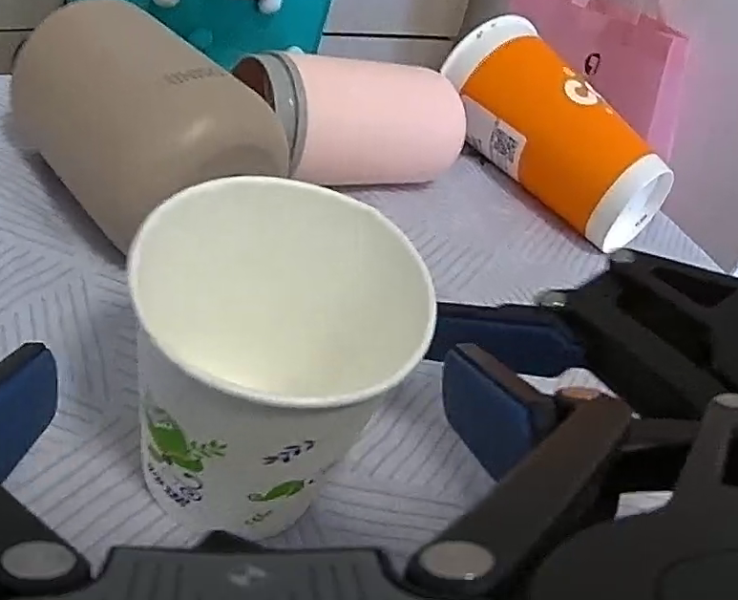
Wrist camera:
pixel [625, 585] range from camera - 61 mm
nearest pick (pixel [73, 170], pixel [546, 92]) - pixel [73, 170]
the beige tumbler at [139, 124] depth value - 214 mm
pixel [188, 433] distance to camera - 145 mm
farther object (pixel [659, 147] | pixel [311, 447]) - pixel [659, 147]
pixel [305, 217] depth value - 178 mm
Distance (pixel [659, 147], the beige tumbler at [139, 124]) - 800 mm
